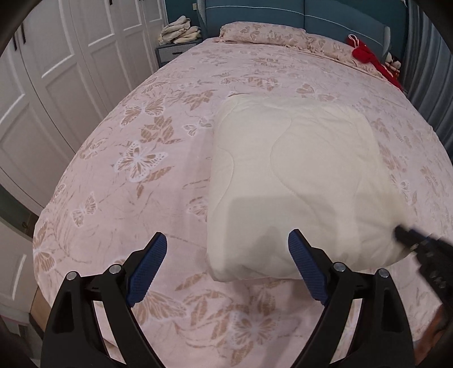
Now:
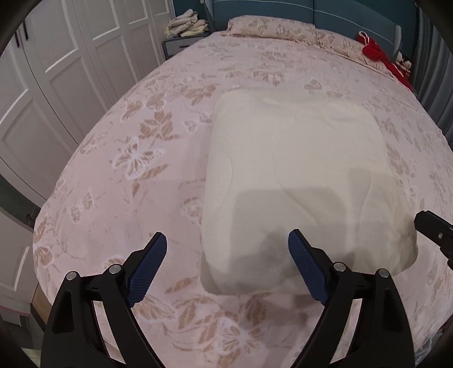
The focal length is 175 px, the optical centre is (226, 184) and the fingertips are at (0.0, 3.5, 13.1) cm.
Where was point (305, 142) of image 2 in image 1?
[303, 142]
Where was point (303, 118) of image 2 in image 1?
[298, 120]
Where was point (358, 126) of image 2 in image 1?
[350, 127]
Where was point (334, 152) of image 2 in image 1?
[329, 150]
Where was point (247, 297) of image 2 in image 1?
[256, 288]
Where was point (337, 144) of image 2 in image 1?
[331, 143]
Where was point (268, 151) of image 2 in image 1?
[270, 150]
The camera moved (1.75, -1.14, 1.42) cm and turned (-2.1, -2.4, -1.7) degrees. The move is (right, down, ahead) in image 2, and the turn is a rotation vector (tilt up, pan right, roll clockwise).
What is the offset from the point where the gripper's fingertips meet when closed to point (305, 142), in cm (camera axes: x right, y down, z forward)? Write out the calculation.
Match in image 1: (303, 142)
Lens distortion: small
Corrected for the turn = (303, 142) rotated by (2.1, 2.4, 1.7) degrees = (314, 137)
Disparity in x = 314 - 305 = 9 px, too small to triangulate
Estimated depth ≈ 16.9 cm
Right of the camera ≈ 8.5 cm
Down from the camera ≈ -4.4 cm
From the fingertips = (right, down, depth) - fingertips = (8.5, -4.4, 16.9) - (0.0, 3.5, 13.1) = (8.5, -7.9, 3.8) cm
Between the fingers? no
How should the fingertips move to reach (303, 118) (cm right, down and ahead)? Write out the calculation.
Match in image 1: (298, 120)
Lens distortion: too large to triangulate
Estimated depth ≈ 18.7 cm
Right of the camera ≈ 9.3 cm
Down from the camera ≈ -7.9 cm
From the fingertips = (right, down, depth) - fingertips = (9.3, -7.9, 18.7) - (0.0, 3.5, 13.1) = (9.3, -11.4, 5.6) cm
Between the fingers? no
